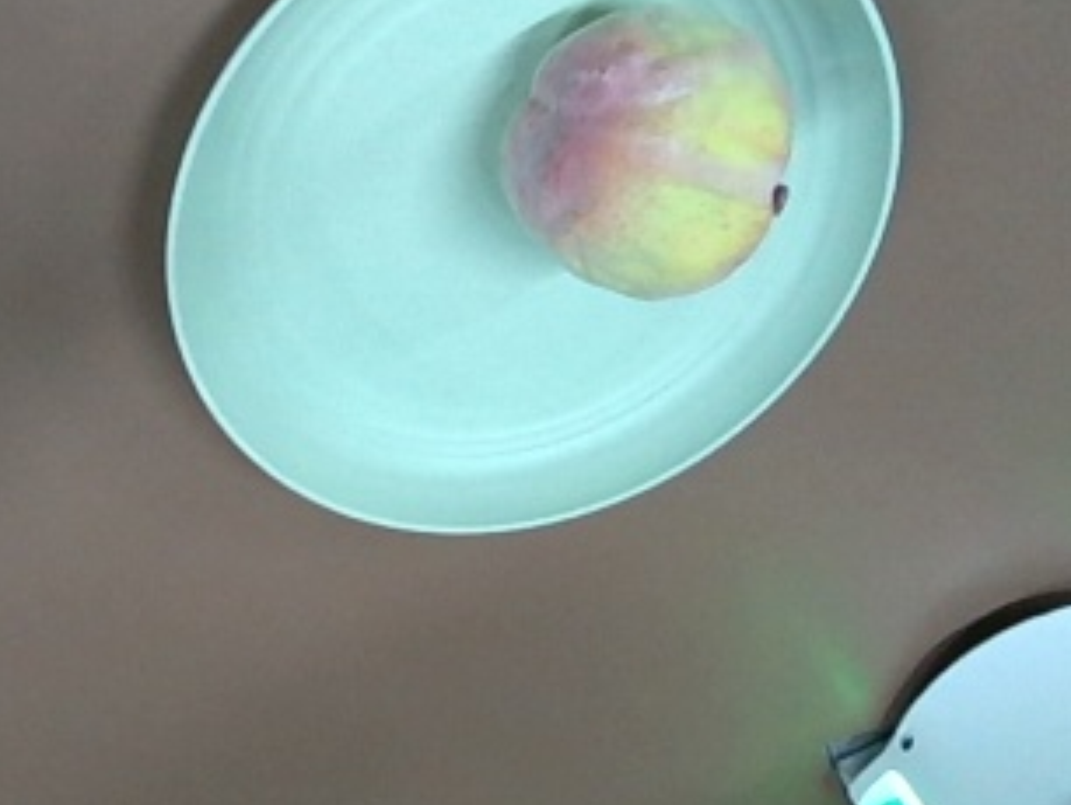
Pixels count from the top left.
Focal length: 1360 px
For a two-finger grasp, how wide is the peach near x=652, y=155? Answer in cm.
7.0 cm

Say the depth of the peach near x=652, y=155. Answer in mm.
338 mm

